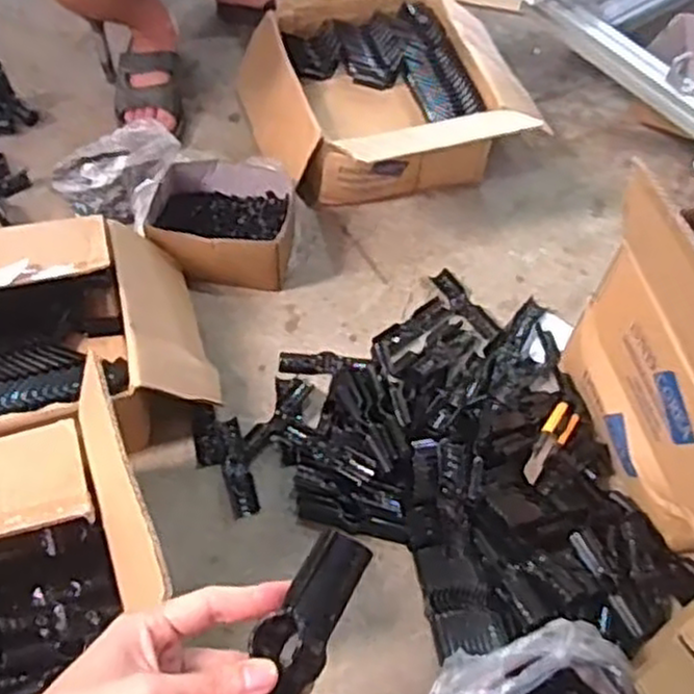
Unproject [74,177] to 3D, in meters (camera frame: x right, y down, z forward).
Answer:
(-0.399, -0.245, 1.174)

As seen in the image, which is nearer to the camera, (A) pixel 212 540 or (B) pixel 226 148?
(A) pixel 212 540

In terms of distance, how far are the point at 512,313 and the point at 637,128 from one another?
0.517 m

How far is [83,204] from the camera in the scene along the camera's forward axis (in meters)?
1.184

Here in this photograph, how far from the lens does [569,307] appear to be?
45.58 inches

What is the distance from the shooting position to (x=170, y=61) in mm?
1336

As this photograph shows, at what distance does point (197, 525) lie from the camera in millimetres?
936

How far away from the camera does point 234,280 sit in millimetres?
1108

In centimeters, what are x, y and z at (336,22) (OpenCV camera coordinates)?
(-1.9, -52.0, 134.6)

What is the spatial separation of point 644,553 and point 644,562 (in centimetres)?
1.1

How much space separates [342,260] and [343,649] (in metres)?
0.571

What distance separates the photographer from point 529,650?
0.767 m

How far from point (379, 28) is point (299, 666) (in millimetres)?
1178

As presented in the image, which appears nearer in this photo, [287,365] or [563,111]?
[287,365]

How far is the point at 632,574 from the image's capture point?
925 mm

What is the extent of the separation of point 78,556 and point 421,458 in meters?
0.409

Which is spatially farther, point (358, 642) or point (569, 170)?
point (569, 170)

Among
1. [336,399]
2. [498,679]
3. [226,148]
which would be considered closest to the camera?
[498,679]

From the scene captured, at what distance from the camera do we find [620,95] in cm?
147.0

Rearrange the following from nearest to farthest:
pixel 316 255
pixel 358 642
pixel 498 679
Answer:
pixel 498 679 < pixel 358 642 < pixel 316 255

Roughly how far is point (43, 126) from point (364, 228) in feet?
1.791

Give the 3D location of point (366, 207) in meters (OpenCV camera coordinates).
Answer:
(0.029, -0.213, 1.268)

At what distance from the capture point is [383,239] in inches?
48.60
